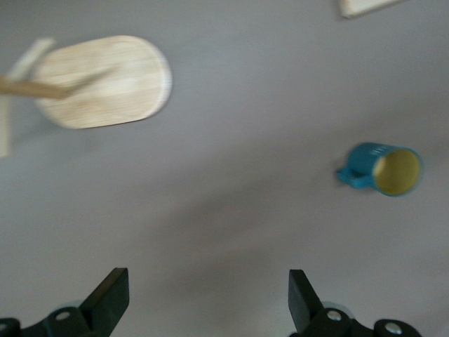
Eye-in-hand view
(1) Current distance from fingertips to the cup?
Solution: 38.4 cm.
